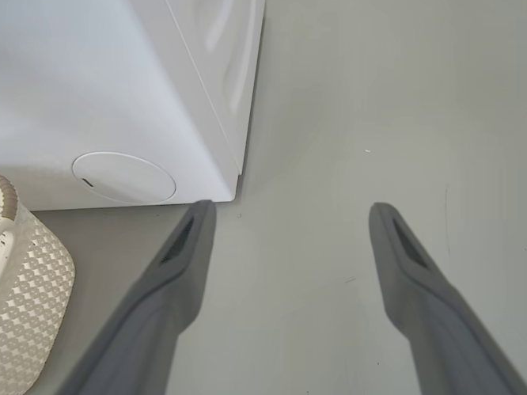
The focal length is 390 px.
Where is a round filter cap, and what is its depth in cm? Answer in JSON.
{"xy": [123, 177], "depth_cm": 40.8}
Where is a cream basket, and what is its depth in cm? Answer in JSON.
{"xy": [27, 293], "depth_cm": 35.5}
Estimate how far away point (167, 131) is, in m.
0.34
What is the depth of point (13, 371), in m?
0.34
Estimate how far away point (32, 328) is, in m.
0.36
